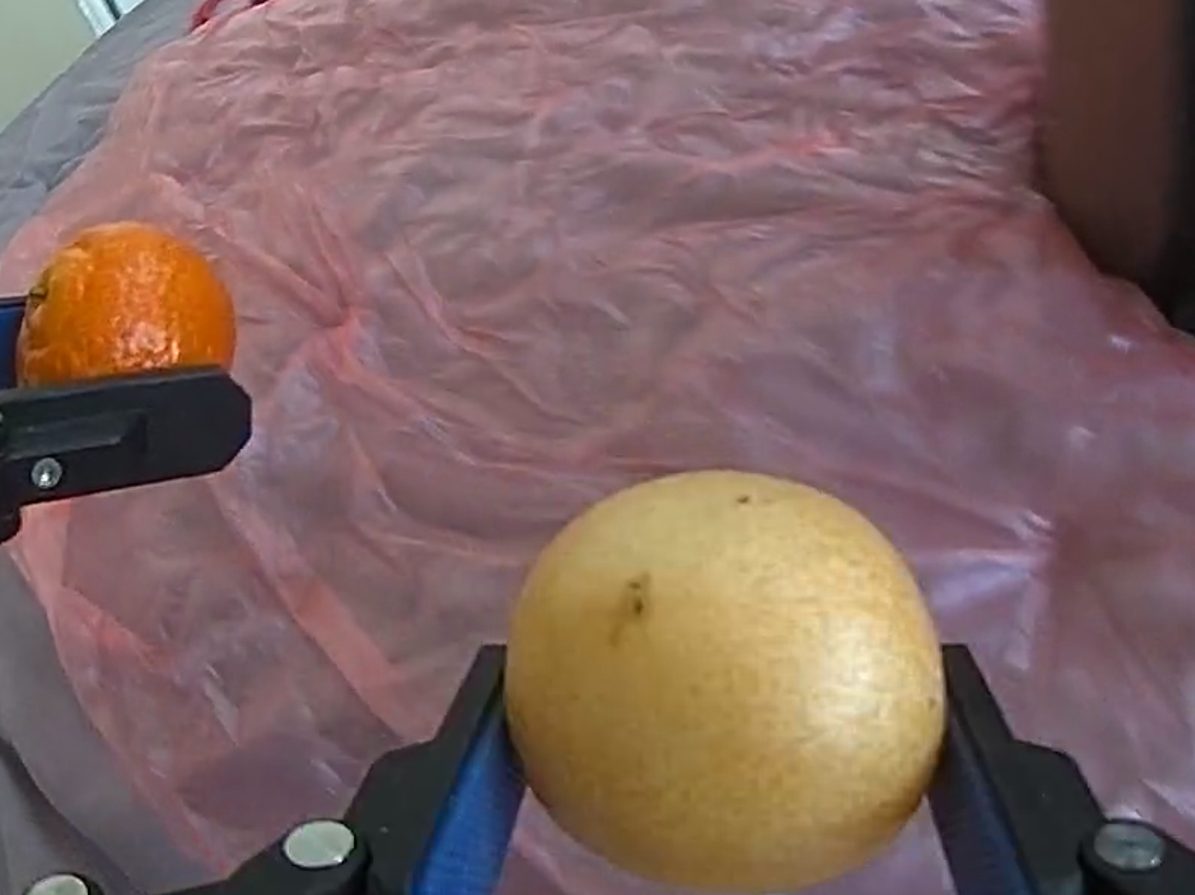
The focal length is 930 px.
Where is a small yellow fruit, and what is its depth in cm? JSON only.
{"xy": [719, 653], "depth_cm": 8.8}
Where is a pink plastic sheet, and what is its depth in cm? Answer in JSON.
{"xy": [643, 162], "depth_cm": 31.5}
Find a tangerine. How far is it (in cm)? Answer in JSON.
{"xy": [123, 300], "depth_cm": 13.4}
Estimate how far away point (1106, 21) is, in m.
0.21
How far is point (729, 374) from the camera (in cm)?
24.8
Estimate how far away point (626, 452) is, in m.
0.24
